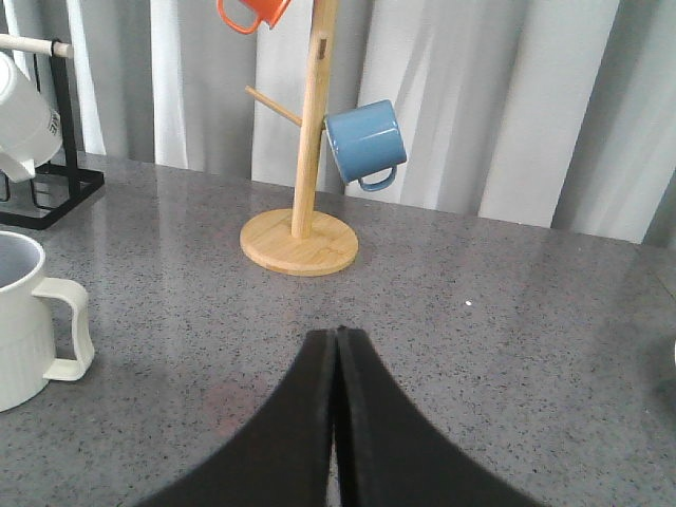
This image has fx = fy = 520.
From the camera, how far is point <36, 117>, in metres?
0.500 m, roughly.
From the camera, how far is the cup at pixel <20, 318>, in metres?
0.321 m, roughly.
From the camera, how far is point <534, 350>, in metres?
0.467 m, roughly.
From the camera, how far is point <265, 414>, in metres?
0.078 m, roughly.
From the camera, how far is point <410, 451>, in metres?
0.069 m, roughly.
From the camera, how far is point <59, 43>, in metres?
0.501 m, roughly.
